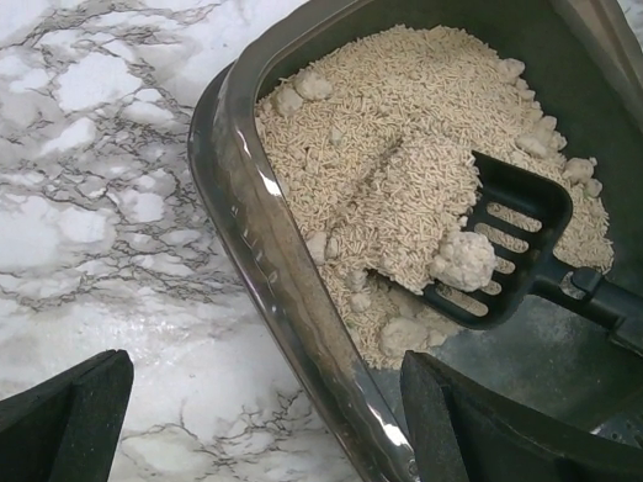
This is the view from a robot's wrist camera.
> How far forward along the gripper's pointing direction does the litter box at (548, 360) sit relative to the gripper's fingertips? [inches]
4.0 in or so.
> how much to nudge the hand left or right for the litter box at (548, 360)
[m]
That's 0.191 m to the right.
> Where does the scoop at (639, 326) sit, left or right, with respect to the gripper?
Going by the photo, right.
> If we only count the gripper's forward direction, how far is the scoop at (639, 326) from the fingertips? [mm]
That'd be 65 mm.
